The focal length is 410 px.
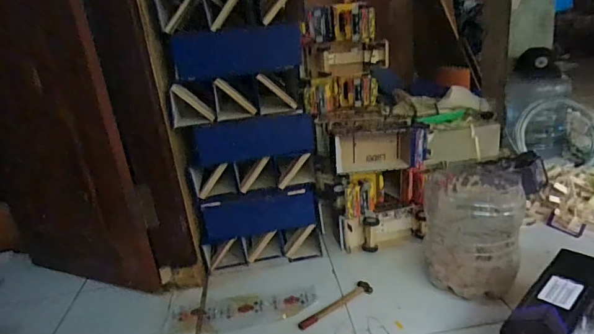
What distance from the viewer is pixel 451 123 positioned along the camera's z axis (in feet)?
5.897

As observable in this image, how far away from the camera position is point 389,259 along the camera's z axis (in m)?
1.257

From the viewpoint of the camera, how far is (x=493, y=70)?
194.9 cm

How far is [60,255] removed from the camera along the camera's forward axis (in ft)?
4.436

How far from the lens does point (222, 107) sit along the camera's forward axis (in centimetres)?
116.2

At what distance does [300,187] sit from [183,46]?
1.731ft

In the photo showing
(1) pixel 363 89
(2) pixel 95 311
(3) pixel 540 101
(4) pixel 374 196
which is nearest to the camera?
(2) pixel 95 311

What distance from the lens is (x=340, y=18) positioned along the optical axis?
1438 millimetres

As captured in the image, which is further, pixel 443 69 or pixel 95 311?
pixel 443 69

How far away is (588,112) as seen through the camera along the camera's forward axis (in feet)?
5.439

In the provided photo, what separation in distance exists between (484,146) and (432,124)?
9.77 inches

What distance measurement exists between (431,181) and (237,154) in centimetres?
55.7

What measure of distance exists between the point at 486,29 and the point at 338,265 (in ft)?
4.643

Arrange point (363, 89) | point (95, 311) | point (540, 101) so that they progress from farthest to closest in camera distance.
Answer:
point (540, 101) → point (363, 89) → point (95, 311)

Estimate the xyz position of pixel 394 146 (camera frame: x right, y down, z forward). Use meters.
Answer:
(0.314, -0.067, 1.334)

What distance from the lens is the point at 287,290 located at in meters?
1.165

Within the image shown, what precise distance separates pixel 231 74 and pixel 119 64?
0.922ft

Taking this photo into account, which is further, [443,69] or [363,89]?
[443,69]

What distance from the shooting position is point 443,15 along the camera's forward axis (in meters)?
2.316

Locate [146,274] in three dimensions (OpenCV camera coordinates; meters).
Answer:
(-0.440, 0.311, 1.208)

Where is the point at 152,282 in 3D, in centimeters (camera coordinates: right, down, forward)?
(-41.9, 33.3, 120.2)

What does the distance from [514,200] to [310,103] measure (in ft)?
2.482

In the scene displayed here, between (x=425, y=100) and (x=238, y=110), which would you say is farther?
(x=425, y=100)
